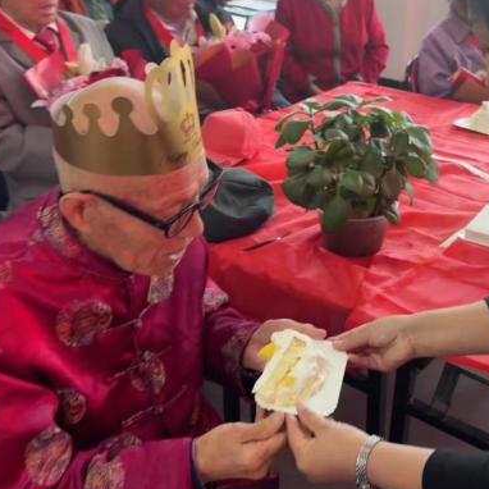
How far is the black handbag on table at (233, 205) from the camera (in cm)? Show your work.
Edge pixels: (224, 166), (224, 242)
True size ≈ 20.5 cm
Apparent size = 242 − 166 = 76 px
Focal length ≈ 660 px
Distance from the camera = focal length × true size ÷ apparent size = 660 × 20.5 ÷ 76 = 178.0 cm
